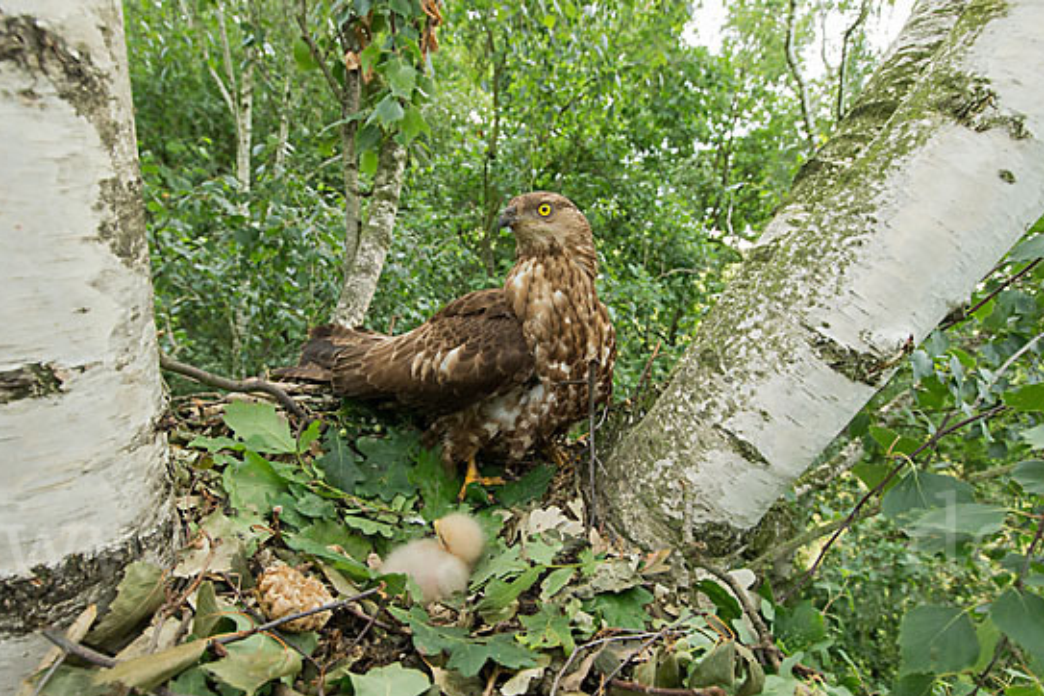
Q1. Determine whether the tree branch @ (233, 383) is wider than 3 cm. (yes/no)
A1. no

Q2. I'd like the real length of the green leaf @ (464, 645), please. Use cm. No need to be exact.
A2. 11 cm

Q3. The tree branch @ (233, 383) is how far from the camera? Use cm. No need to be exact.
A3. 63 cm

